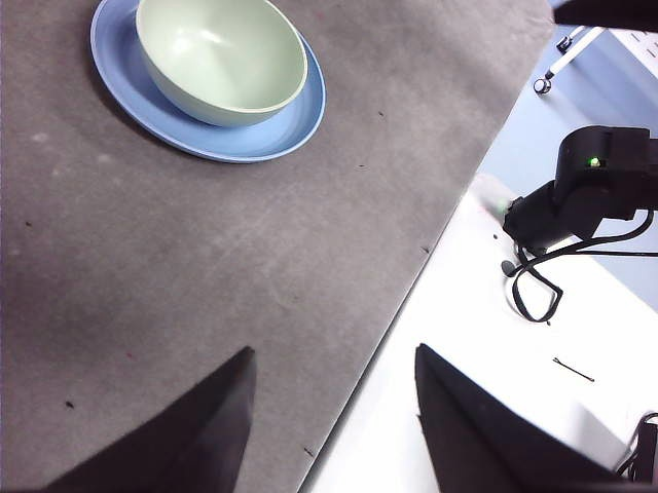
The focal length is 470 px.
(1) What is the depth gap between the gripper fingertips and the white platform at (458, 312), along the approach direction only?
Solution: 0.292 metres
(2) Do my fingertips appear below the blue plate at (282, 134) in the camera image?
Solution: yep
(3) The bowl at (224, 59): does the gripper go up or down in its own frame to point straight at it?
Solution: up
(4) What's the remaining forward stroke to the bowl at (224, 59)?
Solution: 0.368 metres
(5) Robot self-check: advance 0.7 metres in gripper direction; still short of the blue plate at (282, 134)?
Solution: nope
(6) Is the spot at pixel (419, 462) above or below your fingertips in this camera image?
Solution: below
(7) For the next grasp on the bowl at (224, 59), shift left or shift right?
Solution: left
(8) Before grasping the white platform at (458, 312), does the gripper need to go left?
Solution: nope
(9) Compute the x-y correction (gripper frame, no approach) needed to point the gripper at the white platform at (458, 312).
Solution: right by 0.115 metres; down by 0.145 metres
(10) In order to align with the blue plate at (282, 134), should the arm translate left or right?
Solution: left
